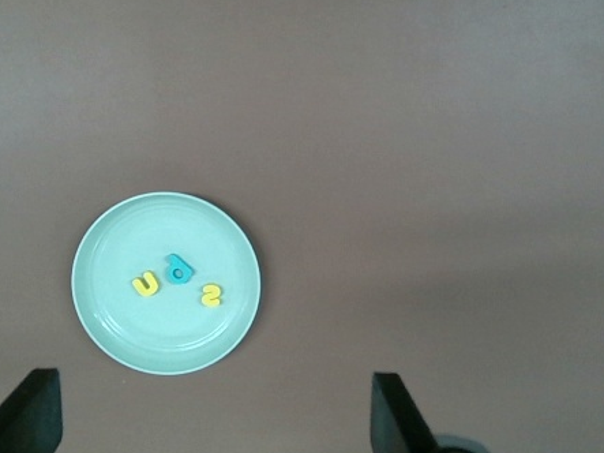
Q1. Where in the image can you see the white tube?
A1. no white tube in this image

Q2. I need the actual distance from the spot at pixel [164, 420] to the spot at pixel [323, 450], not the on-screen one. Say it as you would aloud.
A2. nineteen centimetres

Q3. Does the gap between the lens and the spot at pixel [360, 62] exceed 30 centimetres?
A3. yes

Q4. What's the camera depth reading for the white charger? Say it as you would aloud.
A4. no white charger in view

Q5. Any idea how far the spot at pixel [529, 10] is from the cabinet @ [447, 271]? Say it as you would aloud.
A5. no cabinet in view

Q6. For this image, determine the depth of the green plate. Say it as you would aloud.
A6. fifty-seven centimetres

